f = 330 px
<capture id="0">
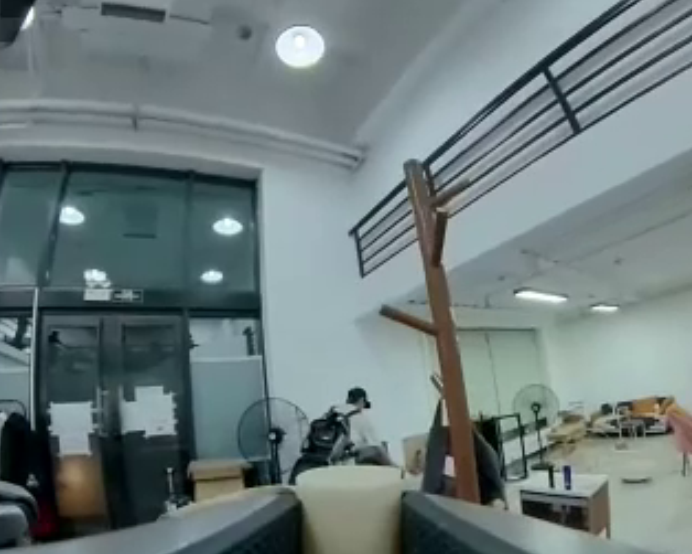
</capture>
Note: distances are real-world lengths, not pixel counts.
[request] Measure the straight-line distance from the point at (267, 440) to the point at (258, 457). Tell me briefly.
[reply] I get 21 cm.
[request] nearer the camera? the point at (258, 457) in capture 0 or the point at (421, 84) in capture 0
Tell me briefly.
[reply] the point at (258, 457) in capture 0
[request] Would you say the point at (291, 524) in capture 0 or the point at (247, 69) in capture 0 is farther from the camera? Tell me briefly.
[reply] The point at (247, 69) in capture 0, it's more distant.
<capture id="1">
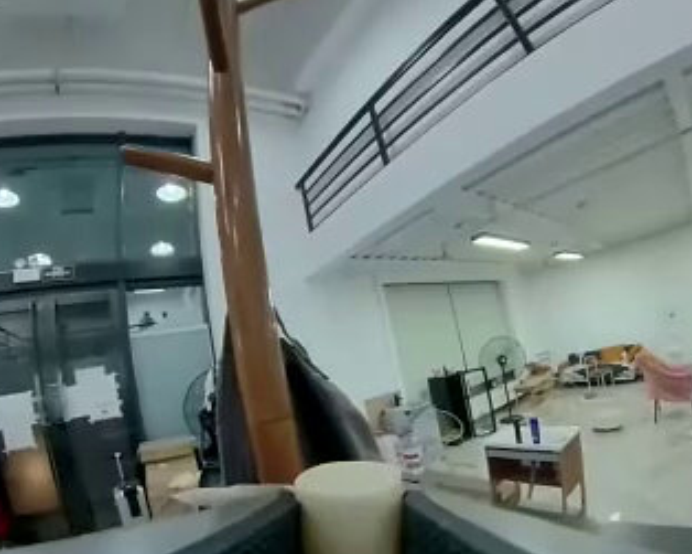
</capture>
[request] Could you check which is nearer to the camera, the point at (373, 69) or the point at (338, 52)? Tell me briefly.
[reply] The point at (373, 69) is closest.
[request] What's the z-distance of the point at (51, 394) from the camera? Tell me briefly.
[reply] It's 249 cm away.
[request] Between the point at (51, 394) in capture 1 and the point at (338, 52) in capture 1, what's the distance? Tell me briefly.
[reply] roughly 470 cm
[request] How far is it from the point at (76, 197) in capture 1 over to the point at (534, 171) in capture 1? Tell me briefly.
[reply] Estimated: 451 cm.
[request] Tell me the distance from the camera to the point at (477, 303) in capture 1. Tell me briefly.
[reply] Somewhere near 553 cm.
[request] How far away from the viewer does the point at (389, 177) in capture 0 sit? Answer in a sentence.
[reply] The camera is 408 cm from the point at (389, 177) in capture 0.
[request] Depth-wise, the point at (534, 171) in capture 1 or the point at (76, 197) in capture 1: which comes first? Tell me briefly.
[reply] Looks like the point at (534, 171) in capture 1.
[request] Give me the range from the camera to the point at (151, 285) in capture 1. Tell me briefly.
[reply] It's roughly 332 cm from the lens.
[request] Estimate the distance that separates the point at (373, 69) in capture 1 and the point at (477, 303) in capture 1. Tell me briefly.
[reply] Looks like 398 cm.
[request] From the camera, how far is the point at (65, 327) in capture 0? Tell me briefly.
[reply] Estimated at 293 cm.
